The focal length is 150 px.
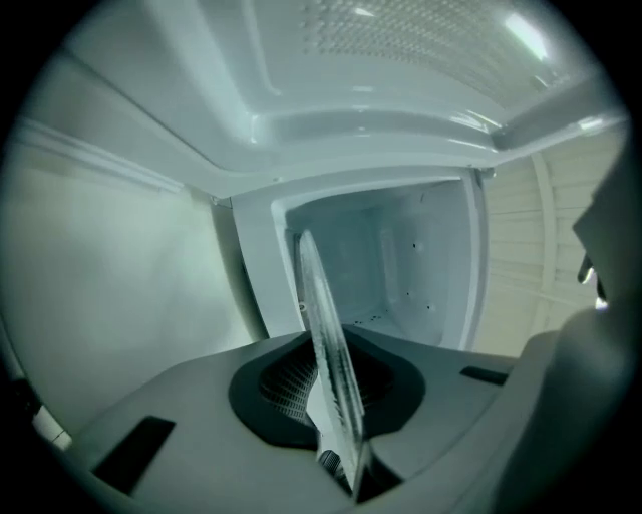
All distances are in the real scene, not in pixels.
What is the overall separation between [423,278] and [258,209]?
0.253 metres

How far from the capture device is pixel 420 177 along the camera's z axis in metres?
0.099

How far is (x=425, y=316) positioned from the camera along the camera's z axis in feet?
0.751

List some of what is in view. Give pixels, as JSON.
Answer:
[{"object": "clear glass turntable plate", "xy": [326, 341]}]

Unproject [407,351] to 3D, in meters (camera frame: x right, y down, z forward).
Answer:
(0.040, 0.045, 0.058)

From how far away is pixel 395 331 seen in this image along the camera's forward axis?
30.5 centimetres

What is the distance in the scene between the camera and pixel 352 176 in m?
0.093

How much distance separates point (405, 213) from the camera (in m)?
0.213

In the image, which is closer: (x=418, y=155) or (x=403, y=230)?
(x=418, y=155)

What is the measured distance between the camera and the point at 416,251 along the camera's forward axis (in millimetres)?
222

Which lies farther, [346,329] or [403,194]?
[403,194]

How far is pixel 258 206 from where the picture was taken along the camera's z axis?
0.293ft

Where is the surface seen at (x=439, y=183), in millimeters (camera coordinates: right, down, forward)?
(122, -77, 125)

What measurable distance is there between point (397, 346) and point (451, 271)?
0.144m

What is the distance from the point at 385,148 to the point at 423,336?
0.305 metres

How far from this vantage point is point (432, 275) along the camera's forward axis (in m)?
0.193

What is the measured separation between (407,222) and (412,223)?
1.3cm

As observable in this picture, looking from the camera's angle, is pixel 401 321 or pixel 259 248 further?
pixel 401 321
